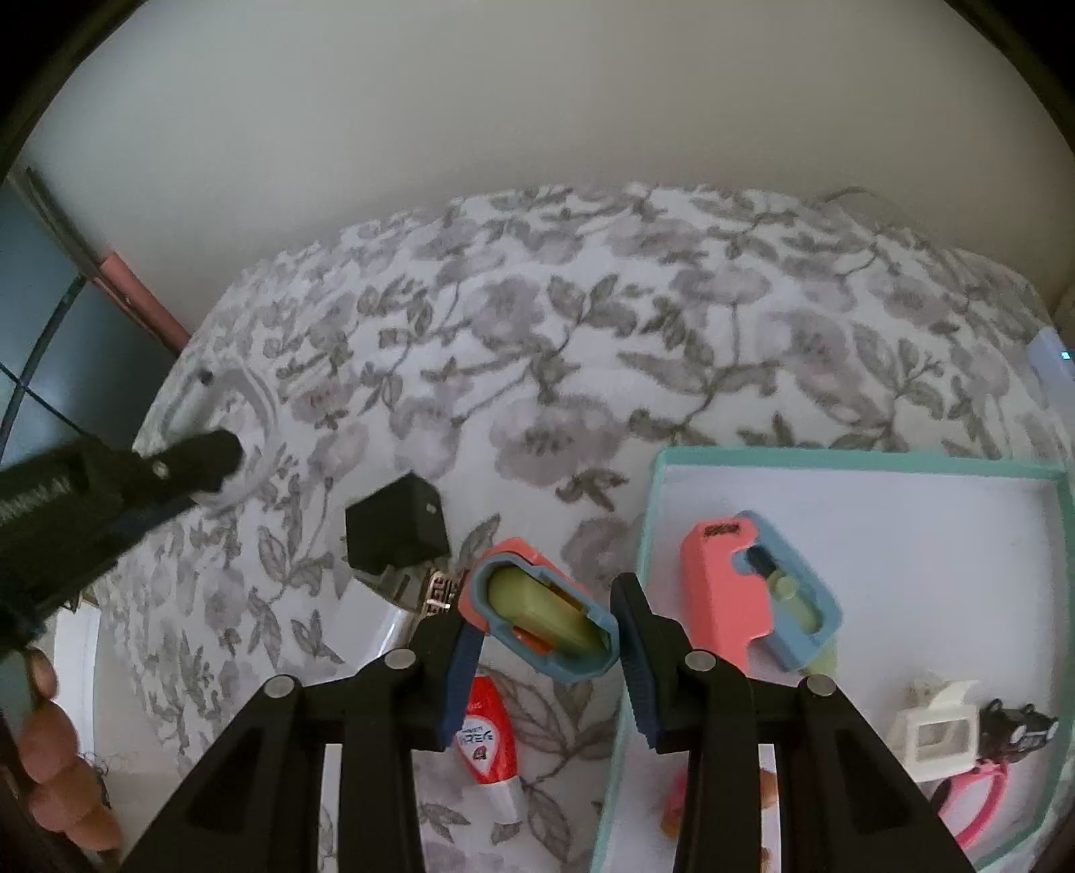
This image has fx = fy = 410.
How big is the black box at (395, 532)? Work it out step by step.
Actual span ≈ 4.6 cm
Opposite edges: (385, 486), (403, 569)
Apparent span = sqrt((403 - 385)^2 + (569 - 486)^2) = 85 px
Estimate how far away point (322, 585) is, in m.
0.233
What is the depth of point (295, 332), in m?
0.386
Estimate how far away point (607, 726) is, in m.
0.162
